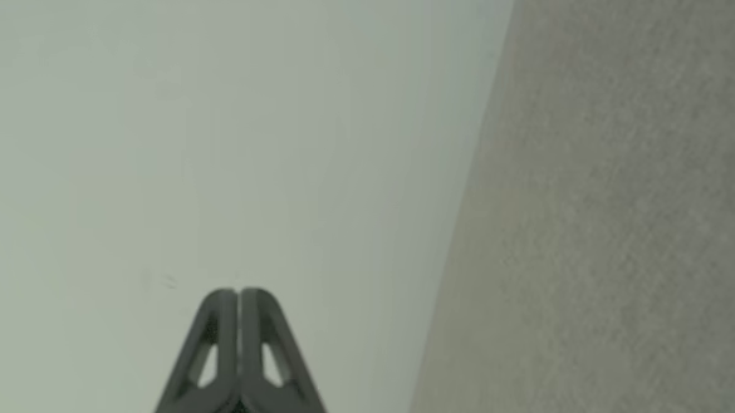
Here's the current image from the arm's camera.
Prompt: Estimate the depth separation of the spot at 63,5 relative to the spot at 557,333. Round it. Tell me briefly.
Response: Approximately 23 centimetres.

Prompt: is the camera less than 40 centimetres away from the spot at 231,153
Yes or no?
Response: No

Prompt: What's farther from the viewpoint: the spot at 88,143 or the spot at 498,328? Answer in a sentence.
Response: My answer is the spot at 88,143.

